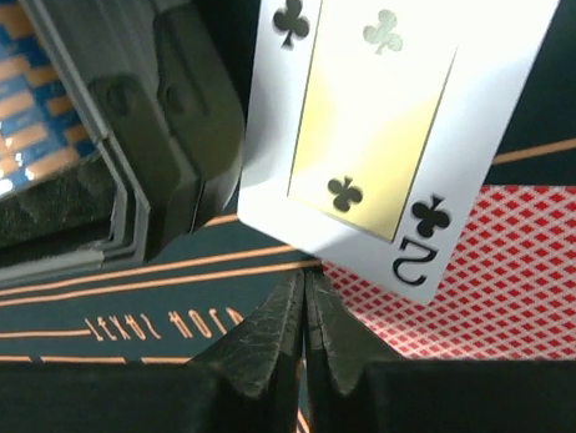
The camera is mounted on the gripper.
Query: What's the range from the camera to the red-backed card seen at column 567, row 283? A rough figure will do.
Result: Close to 11 cm.
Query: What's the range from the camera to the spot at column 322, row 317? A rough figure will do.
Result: Close to 10 cm.
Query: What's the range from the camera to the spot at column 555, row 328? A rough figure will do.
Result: Close to 12 cm.
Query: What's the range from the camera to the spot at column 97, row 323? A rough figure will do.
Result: Close to 23 cm.
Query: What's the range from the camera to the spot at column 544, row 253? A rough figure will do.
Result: Close to 11 cm.
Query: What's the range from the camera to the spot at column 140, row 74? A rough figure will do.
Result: Close to 10 cm.
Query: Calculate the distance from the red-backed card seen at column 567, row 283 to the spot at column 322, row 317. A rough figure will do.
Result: 6 cm or so.
